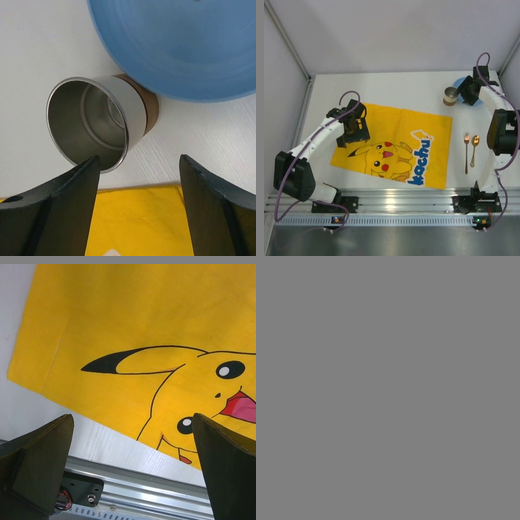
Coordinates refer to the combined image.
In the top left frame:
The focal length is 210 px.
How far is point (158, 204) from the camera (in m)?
0.257
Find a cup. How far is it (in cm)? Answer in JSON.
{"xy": [99, 120], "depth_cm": 21.4}
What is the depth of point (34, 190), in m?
0.086
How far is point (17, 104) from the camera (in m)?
0.303
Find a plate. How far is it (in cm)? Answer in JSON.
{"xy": [203, 48], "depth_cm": 17.5}
